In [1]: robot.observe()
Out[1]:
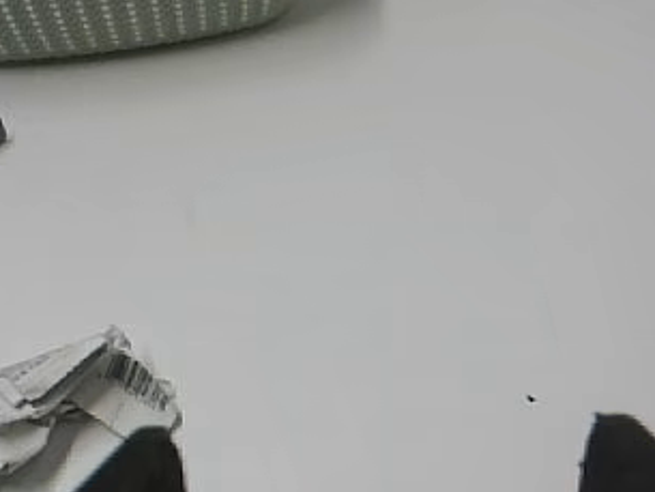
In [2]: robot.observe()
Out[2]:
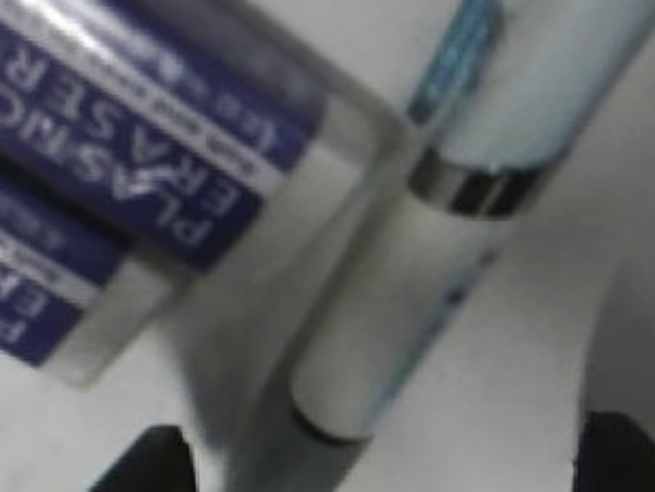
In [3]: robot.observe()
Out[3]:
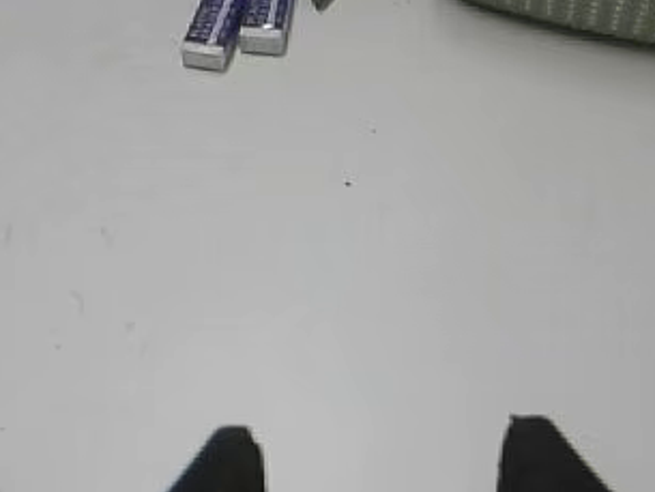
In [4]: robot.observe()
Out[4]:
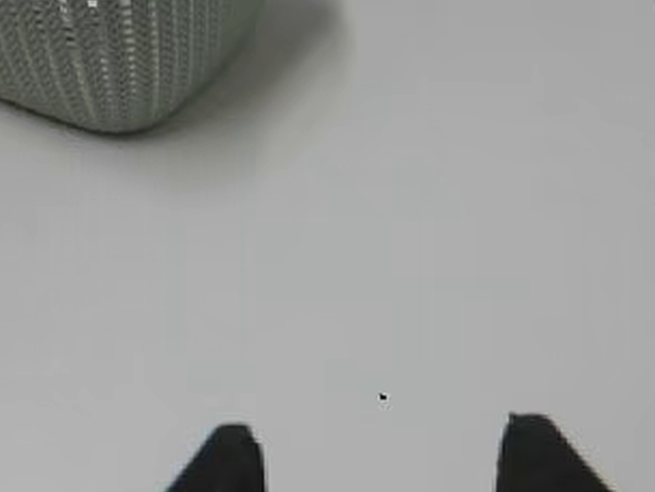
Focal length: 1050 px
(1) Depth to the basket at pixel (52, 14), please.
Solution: 41.3 cm from the camera.
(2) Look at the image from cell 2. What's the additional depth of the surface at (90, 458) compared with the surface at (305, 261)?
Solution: Something like 2.2 cm.
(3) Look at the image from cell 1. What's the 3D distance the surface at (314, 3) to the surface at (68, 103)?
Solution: Estimated: 13.2 cm.
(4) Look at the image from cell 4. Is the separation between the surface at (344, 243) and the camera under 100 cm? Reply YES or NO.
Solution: YES
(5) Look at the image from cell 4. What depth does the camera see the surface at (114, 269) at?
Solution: Depth: 43.1 cm.
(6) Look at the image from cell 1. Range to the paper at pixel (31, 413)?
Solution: Around 36.5 cm.
